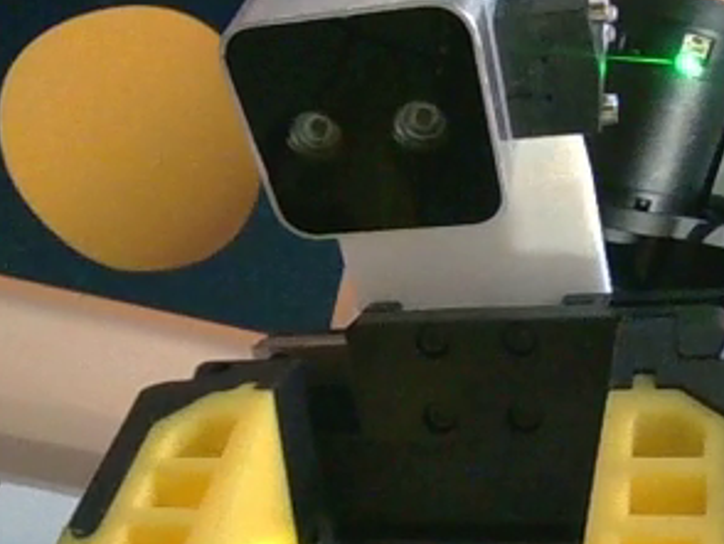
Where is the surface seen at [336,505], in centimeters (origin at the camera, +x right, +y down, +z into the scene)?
(-0.5, 4.6, 19.2)

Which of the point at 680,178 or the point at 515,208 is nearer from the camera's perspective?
the point at 515,208

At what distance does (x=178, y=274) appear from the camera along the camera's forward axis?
703 millimetres

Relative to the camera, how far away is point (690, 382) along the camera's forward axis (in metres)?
0.144

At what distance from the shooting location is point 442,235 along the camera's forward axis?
178 mm

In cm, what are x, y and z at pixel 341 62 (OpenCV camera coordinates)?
(-0.3, -3.2, 15.5)

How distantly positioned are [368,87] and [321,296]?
551mm

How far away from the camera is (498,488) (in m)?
0.182

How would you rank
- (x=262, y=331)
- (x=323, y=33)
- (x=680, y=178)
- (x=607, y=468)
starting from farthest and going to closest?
(x=262, y=331)
(x=680, y=178)
(x=323, y=33)
(x=607, y=468)

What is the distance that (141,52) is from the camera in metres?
0.658

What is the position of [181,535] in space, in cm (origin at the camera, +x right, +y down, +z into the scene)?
(-2.7, 3.9, 14.4)

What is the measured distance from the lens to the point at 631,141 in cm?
22.7

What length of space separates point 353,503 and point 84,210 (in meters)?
0.541

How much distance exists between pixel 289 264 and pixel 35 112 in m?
0.193

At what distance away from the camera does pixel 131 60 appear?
25.97 inches

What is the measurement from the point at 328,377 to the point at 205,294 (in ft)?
1.721

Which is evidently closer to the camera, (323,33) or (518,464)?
(323,33)

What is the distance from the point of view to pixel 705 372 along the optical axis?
0.478ft

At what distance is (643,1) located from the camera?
0.218m

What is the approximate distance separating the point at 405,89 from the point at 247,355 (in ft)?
1.892

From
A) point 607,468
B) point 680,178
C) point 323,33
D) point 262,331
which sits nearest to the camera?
point 607,468

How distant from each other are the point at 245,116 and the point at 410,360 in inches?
2.03

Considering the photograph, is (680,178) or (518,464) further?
(680,178)
